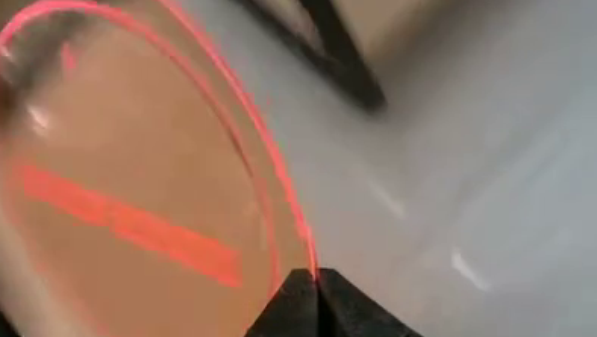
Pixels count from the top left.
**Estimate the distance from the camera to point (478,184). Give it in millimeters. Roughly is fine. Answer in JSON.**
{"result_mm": 217}

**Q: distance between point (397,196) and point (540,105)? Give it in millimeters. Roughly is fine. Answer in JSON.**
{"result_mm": 72}

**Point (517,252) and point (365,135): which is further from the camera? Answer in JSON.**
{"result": "point (365,135)"}

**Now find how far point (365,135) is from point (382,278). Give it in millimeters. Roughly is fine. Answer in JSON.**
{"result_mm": 69}

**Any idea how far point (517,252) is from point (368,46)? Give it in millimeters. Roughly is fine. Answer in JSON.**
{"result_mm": 104}

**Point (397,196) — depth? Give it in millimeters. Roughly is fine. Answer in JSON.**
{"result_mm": 226}

